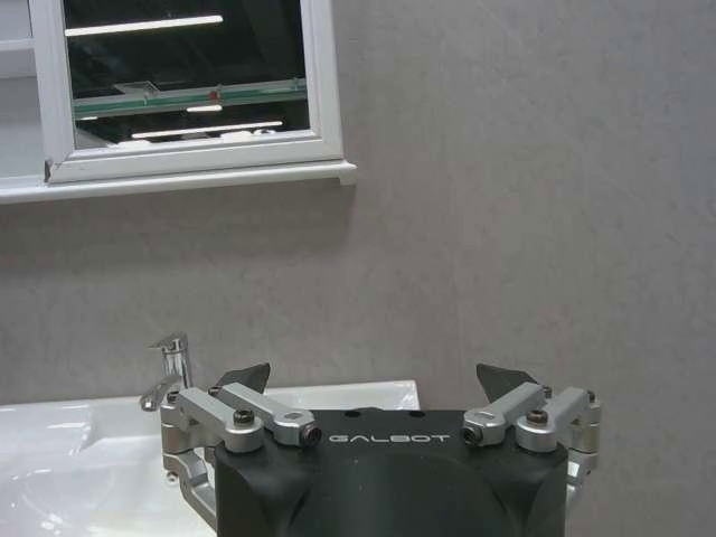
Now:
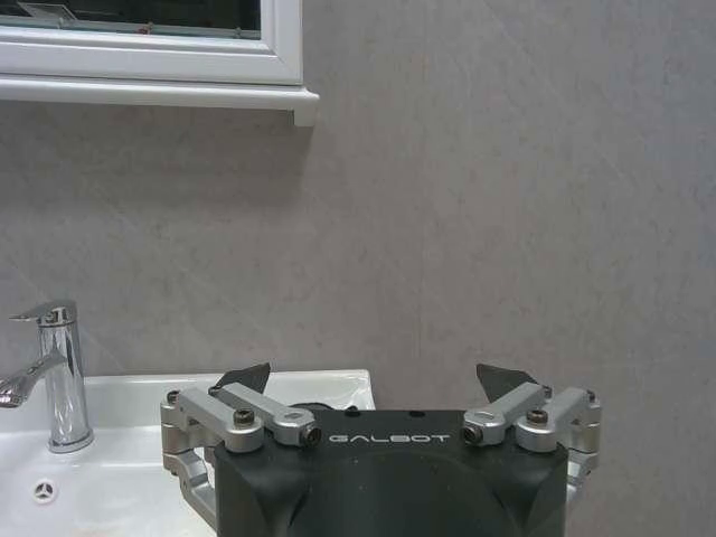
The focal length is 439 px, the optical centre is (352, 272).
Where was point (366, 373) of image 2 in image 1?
[413, 382]
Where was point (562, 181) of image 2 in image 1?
[575, 208]
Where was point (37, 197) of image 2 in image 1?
[155, 257]
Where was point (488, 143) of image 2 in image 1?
[504, 182]
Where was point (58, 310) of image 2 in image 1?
[176, 341]
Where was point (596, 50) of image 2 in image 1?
[596, 92]
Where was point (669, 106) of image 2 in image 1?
[673, 132]
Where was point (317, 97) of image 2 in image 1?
[354, 166]
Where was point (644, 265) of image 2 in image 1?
[665, 276]
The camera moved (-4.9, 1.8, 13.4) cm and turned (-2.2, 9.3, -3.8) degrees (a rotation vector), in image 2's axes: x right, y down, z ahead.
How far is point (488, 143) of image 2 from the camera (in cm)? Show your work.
Match in image 1: (504, 182)
Lens distortion: small
Without the rotation = (504, 182) rotated by (2.2, -9.3, 3.8) degrees = (435, 176)
Disparity in x = 435 - 488 = -53 px
Pixels from centre = 435 - 352 = 83 px
Depth = (focal length * move right - pixels from centre * move ahead) / disparity = (439 * (-4.9) - 83 * 13.4) / (-53) = (-2151.1 - 1112.2) / (-53) = -3263.3 / (-53) = 61.6 cm
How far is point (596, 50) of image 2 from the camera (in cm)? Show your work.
Match in image 1: (596, 92)
Lens distortion: small
Without the rotation = (596, 92) rotated by (2.2, -9.3, 3.8) degrees = (524, 100)
Disparity in x = 524 - 596 = -72 px
Pixels from centre = 524 - 352 = 172 px
Depth = (focal length * move right - pixels from centre * move ahead) / disparity = (439 * (-4.9) - 172 * 13.4) / (-72) = (-2151.1 - 2304.8) / (-72) = -4455.9 / (-72) = 61.9 cm
